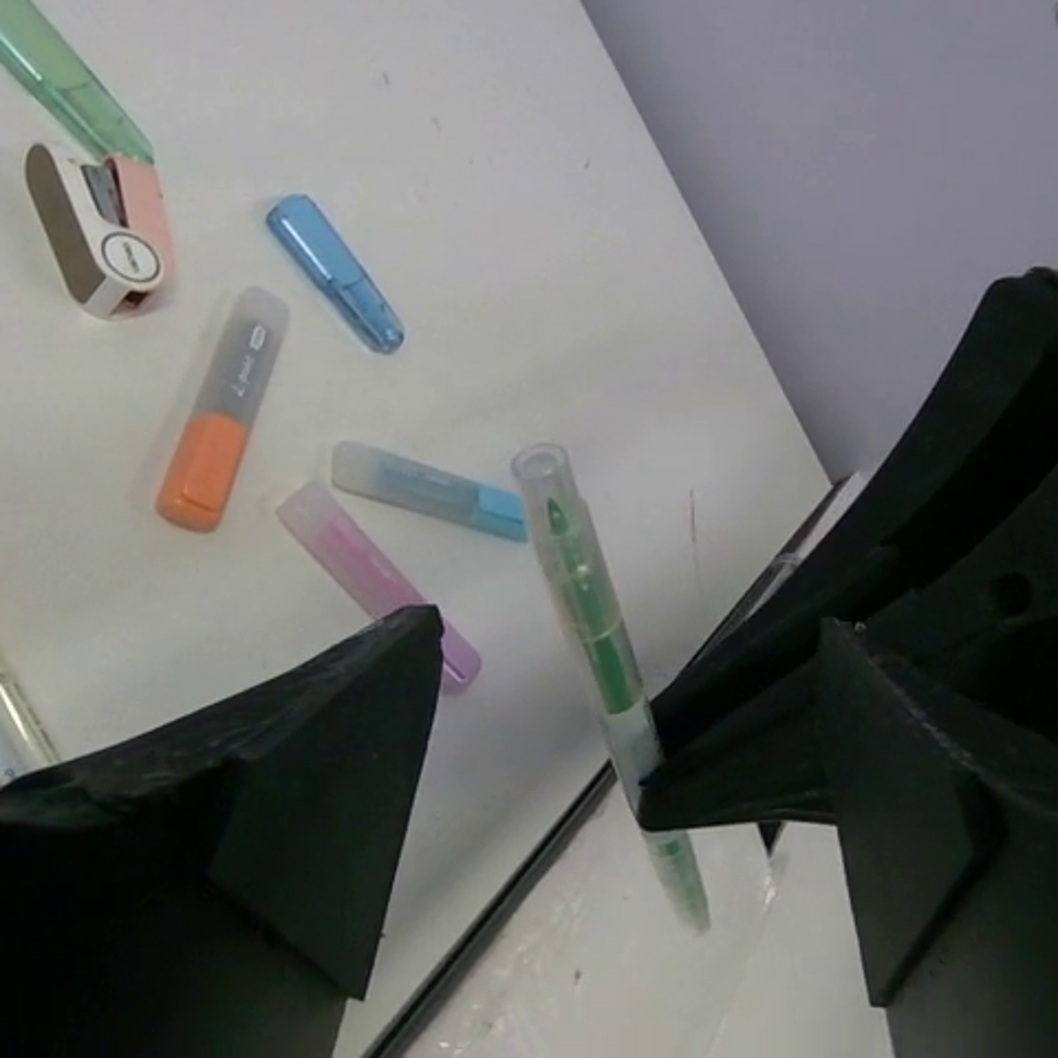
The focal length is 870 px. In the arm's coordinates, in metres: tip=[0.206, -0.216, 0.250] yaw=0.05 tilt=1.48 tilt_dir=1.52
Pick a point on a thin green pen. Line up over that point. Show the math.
Thin green pen: at (560, 527)
Spot straight below the gripper: (105, 834)
Offset right in the image ≈ -0.030 m (measured parallel to the ground, though from here the point appears right of the landing spot)
Offset up in the image ≈ 0.001 m
Image right, in the arm's axes = (cos(yaw), sin(yaw)) = (cos(0.05), sin(0.05)) = (0.999, 0.050)
Image up, in the arm's axes = (-sin(yaw), cos(yaw)) = (-0.050, 0.999)
Move = offset right × image right + offset up × image up = -0.030 × (0.999, 0.050) + 0.001 × (-0.050, 0.999) = (-0.030, -0.001) m
Goal = tip + move = (0.206, -0.216) + (-0.030, -0.001) = (0.176, -0.217) m
Length of the move = √((-0.030)² + (-0.001)²) = 0.030 m
Already lined up (within 0.02 m)? 0.030 ≥ 0.02, so no
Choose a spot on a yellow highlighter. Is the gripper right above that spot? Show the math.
Yellow highlighter: at (3, 737)
Spot straight below the gripper: (105, 834)
Offset right in the image ≈ -0.039 m
Offset up in the image ≈ 0.023 m
Image right, in the arm's axes = (cos(yaw), sin(yaw)) = (cos(0.05), sin(0.05)) = (0.999, 0.050)
Image up, in the arm's axes = (-sin(yaw), cos(yaw)) = (-0.050, 0.999)
Move = offset right × image right + offset up × image up = -0.039 × (0.999, 0.050) + 0.023 × (-0.050, 0.999) = (-0.040, 0.021) m
Goal = tip + move = (0.206, -0.216) + (-0.040, 0.021) = (0.166, -0.195) m
Length of the move = √((-0.040)² + 0.021²) = 0.045 m
Lined up (within 0.02 m)? 0.045 ≥ 0.02, so no
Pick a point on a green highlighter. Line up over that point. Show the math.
Green highlighter: at (100, 120)
Spot straight below the gripper: (105, 834)
Offset right in the image ≈ -0.095 m
Offset up in the image ≈ 0.267 m
Image right, in the arm's axes = (cos(yaw), sin(yaw)) = (cos(0.05), sin(0.05)) = (0.999, 0.050)
Image up, in the arm's axes = (-sin(yaw), cos(yaw)) = (-0.050, 0.999)
Move = offset right × image right + offset up × image up = -0.095 × (0.999, 0.050) + 0.267 × (-0.050, 0.999) = (-0.108, 0.262) m
Goal = tip + move = (0.206, -0.216) + (-0.108, 0.262) = (0.098, 0.046) m
Length of the move = √((-0.108)² + 0.262²) = 0.283 m
Already lined up (within 0.02 m)? 0.283 ≥ 0.02, so no
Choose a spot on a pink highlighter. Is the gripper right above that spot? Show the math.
Pink highlighter: at (311, 512)
Spot straight below the gripper: (105, 834)
Offset right in the image ≈ 0.036 m
Offset up in the image ≈ 0.140 m
Image right, in the arm's axes = (cos(yaw), sin(yaw)) = (cos(0.05), sin(0.05)) = (0.999, 0.050)
Image up, in the arm's axes = (-sin(yaw), cos(yaw)) = (-0.050, 0.999)
Move = offset right × image right + offset up × image up = 0.036 × (0.999, 0.050) + 0.140 × (-0.050, 0.999) = (0.029, 0.142) m
Goal = tip + move = (0.206, -0.216) + (0.029, 0.142) = (0.235, -0.074) m
Length of the move = √(0.029² + 0.142²) = 0.145 m
Lined up (within 0.02 m)? 0.145 ≥ 0.02, so no
